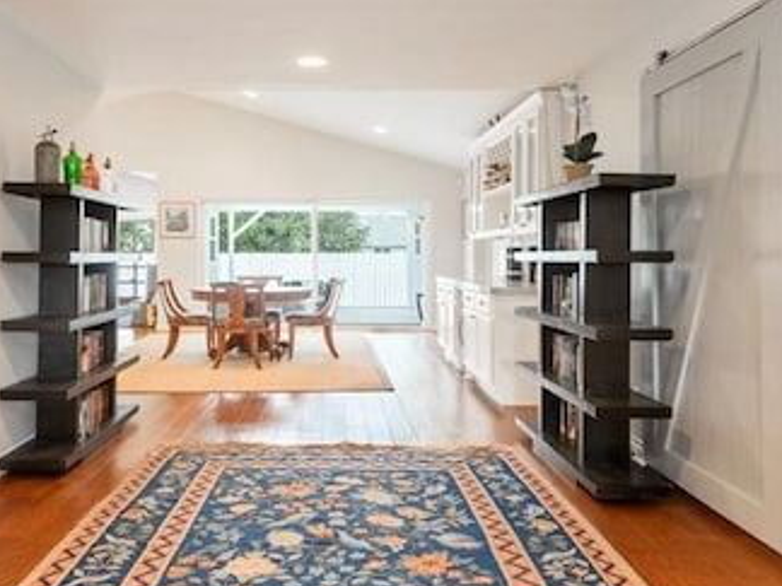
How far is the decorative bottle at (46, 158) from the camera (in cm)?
363.1
